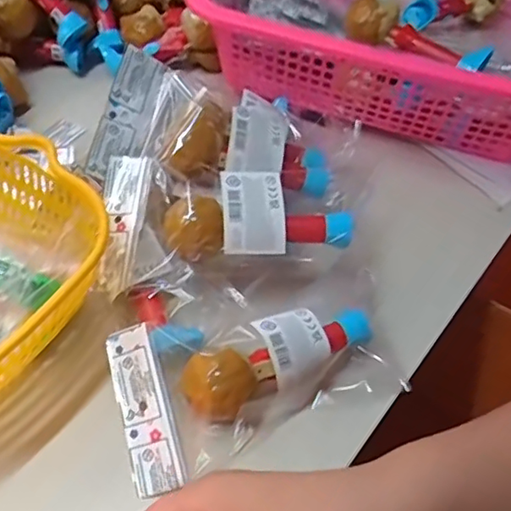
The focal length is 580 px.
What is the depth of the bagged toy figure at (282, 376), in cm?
36.2
